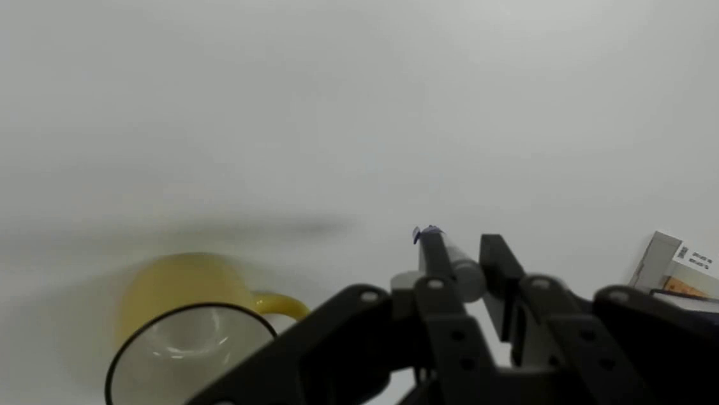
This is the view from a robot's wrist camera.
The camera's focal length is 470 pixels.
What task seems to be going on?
The gripper seems to be picking up or moving a small pale object near a mug.
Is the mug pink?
No, the mug is yellow on the outside.
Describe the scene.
A black gripper reaches over a plain white surface, with a pale, rounded object at its fingers. A yellow mug with a dark rim and a white inside stands at the lower left. Part of a printed, box-like item shows at the right edge.
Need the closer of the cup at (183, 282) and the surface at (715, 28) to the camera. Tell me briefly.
The cup at (183, 282) is nearer the lens.
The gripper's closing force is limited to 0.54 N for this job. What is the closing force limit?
The closing force limit is 0.54 N.
